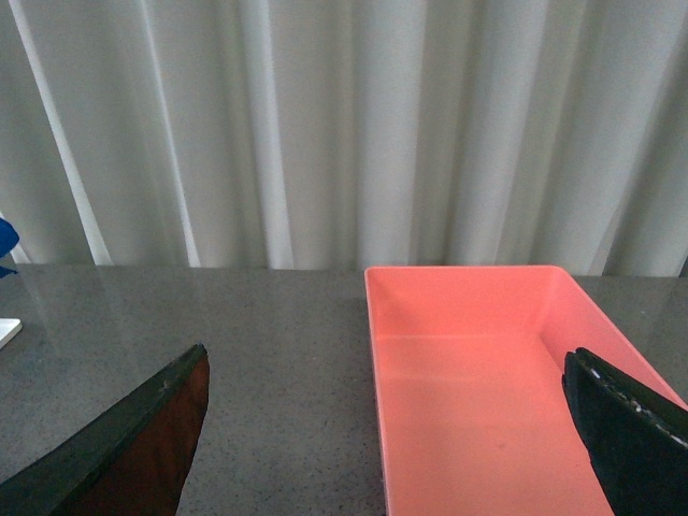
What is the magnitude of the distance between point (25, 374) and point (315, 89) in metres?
0.508

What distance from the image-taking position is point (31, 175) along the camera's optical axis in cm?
67.0

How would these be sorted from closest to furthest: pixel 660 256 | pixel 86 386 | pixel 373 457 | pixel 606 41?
pixel 373 457, pixel 86 386, pixel 606 41, pixel 660 256

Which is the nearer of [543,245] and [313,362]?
[313,362]

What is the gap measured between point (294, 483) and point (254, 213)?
44.0cm

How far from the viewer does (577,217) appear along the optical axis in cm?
65.7

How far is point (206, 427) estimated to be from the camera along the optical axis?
436 millimetres

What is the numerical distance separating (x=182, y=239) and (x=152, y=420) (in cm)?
69.4

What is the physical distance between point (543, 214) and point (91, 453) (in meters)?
0.724

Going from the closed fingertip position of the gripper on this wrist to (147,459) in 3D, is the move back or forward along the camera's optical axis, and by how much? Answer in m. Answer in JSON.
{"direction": "back", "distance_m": 0.024}

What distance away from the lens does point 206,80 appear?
0.586 m

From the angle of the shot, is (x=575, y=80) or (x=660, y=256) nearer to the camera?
(x=575, y=80)

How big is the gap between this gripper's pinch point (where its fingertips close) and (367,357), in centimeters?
43.5

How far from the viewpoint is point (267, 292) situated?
0.652 m

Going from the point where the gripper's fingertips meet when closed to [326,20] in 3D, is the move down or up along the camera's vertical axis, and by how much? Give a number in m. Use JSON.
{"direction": "up", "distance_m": 0.336}

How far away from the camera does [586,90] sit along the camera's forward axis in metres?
0.581

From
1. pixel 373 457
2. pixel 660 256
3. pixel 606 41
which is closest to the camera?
pixel 373 457

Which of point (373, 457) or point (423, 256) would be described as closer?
point (373, 457)

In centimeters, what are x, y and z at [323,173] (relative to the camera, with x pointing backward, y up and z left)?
(-65.0, 13.6, 3.2)

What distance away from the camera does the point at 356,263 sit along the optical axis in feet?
2.436

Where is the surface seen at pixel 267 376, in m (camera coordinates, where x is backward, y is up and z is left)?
(-0.497, -0.132, 0.090)

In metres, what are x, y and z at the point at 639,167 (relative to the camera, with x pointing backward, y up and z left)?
(-0.610, 0.139, -0.424)

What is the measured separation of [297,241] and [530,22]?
435 mm

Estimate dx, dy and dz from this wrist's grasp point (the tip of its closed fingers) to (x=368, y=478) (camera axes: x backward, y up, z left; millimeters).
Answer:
(-285, -173, -14)

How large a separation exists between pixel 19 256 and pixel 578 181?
92.1 centimetres

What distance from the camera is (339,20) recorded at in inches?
21.68

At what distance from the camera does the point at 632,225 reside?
0.682m
